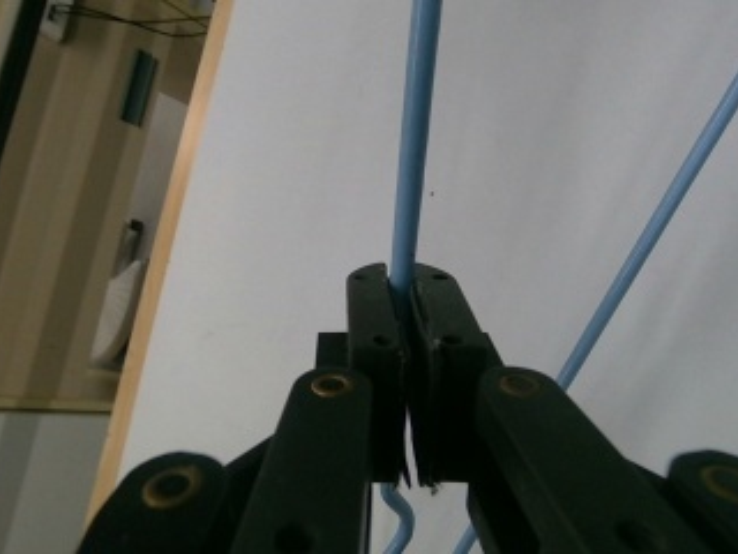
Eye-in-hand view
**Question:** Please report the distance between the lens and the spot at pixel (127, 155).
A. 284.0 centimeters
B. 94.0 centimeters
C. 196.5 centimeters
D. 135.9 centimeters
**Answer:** D

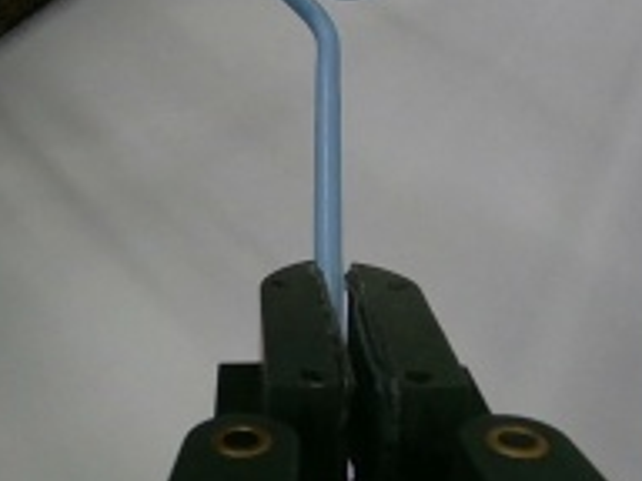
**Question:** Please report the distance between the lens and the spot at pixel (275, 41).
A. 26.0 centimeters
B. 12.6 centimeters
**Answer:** A

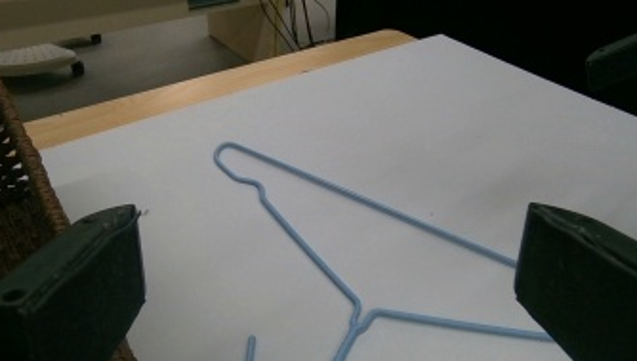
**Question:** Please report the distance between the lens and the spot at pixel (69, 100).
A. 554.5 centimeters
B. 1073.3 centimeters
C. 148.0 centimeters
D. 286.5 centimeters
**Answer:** C

